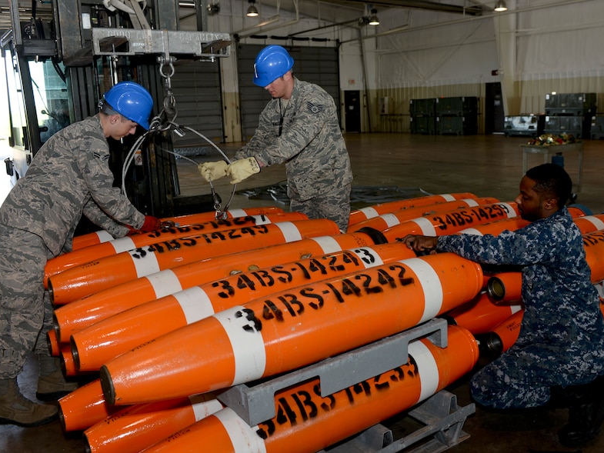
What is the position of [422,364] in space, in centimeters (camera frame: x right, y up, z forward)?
(66, -75, 295)

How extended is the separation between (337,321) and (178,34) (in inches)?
88.7

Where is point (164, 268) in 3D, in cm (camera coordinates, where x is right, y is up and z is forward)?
(-91, -28, 358)

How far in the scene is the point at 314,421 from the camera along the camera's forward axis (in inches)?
100

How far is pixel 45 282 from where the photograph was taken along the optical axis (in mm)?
3542

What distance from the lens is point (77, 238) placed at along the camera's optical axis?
426 centimetres

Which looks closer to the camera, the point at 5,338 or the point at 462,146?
the point at 5,338

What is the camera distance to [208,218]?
181 inches

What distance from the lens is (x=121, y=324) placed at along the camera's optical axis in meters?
2.63

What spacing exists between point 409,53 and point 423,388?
26018 mm

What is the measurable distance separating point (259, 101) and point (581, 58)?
13395 millimetres

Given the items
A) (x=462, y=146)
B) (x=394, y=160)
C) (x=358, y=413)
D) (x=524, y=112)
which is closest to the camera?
(x=358, y=413)

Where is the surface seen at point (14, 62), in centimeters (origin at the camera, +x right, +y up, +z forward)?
(-329, 187, 616)

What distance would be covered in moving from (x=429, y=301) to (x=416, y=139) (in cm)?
2028

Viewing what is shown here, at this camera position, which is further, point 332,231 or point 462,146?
point 462,146

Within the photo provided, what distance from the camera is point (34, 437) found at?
10.4ft

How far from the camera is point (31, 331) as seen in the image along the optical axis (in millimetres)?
3351

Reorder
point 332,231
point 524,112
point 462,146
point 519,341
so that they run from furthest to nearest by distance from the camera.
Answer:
point 524,112, point 462,146, point 332,231, point 519,341

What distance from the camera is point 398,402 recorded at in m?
2.82

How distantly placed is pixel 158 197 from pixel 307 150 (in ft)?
6.35

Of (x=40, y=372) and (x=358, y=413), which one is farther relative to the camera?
(x=40, y=372)

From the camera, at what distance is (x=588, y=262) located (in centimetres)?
359

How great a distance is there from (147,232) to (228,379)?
1964 millimetres
